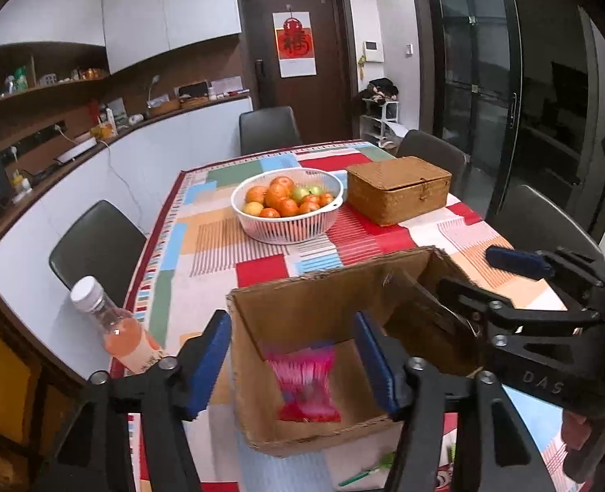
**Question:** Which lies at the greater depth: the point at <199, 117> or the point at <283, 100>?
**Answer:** The point at <283, 100>.

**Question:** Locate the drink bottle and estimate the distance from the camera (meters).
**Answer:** <118, 333>, 0.22 m

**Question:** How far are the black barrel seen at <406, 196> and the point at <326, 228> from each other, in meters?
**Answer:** Not in frame.

